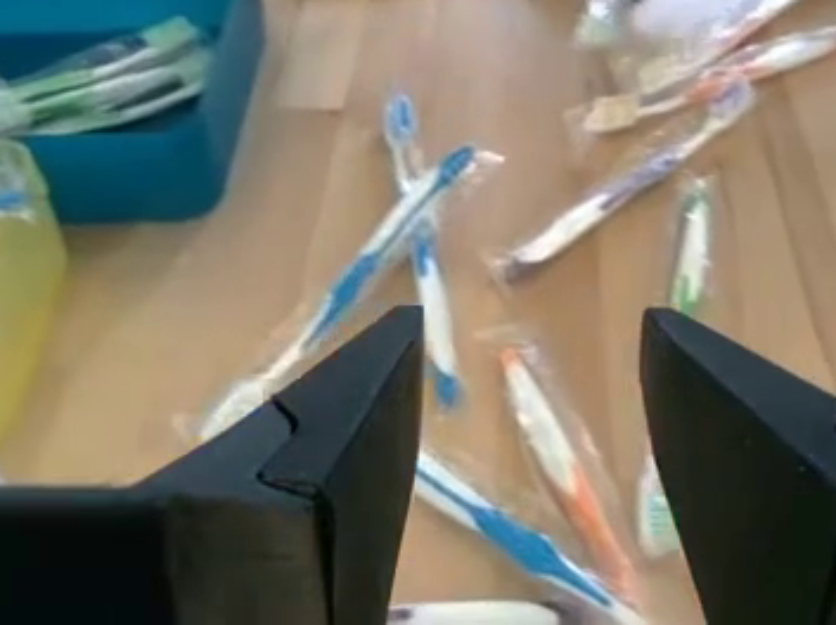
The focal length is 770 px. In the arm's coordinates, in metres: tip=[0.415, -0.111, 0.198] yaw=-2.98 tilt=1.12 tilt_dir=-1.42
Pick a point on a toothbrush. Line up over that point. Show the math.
Toothbrush: at (396, 112)
Spot straight below the gripper: below the picture
Gap right in the picture: about -0.044 m
Gap up in the picture: about 0.267 m
Picture right, in the arm's axes = (cos(yaw), sin(yaw)) = (cos(-2.98), sin(-2.98)) = (-0.987, -0.161)
Picture up, in the arm's axes = (-sin(yaw), cos(yaw)) = (0.161, -0.987)
Move = gap right * picture right + gap up * picture up = -0.044 * (-0.987, -0.161) + 0.267 * (0.161, -0.987) = (0.086, -0.256) m
New position = tip + move = (0.415, -0.111) + (0.086, -0.256) = (0.501, -0.367) m
Length of the move = sqrt(0.086^2 + (-0.256)^2) = 0.270 m
Lined up before the move (within 0.02 m)? 0.270 >= 0.02, so no
